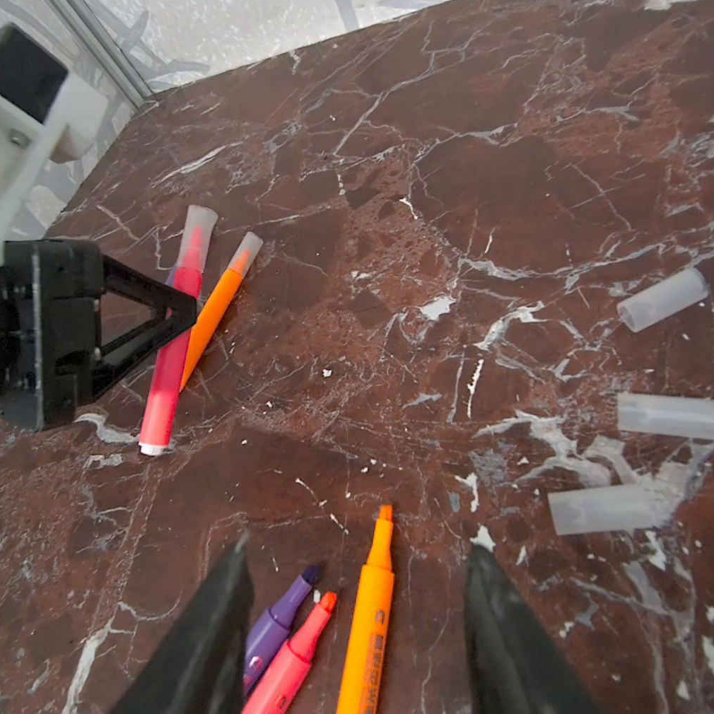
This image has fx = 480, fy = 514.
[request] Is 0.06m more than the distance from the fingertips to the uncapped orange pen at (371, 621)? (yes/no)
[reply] No
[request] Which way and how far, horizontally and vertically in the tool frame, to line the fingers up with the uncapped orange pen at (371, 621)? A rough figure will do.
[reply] 0.01m to the right; 0.12m down.
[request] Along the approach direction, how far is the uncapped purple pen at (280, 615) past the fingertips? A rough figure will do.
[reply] 0.07m.
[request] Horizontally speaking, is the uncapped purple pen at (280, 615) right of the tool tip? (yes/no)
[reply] No
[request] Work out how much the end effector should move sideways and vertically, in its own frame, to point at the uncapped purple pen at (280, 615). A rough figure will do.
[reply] 0.03m to the left; 0.13m down.
